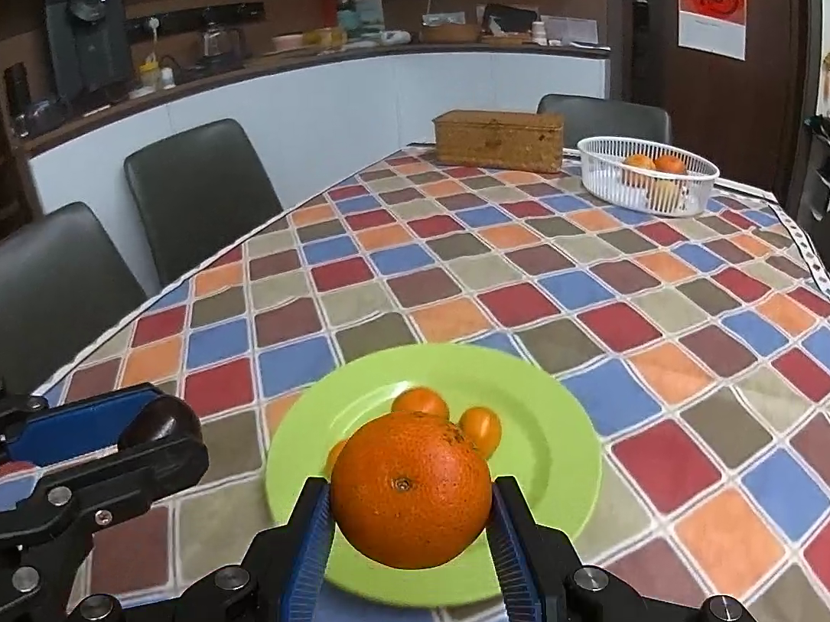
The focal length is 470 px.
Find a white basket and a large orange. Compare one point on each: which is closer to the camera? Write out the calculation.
White basket: pixel (655, 192), depth ≈ 64.8 cm
Large orange: pixel (409, 482), depth ≈ 9.9 cm
Comparison: 9.9 < 64.8
Closer to the camera: large orange
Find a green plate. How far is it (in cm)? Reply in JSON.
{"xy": [549, 447], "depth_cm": 30.5}
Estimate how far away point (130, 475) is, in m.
0.109
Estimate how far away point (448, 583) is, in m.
0.231
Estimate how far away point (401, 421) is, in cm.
11.0
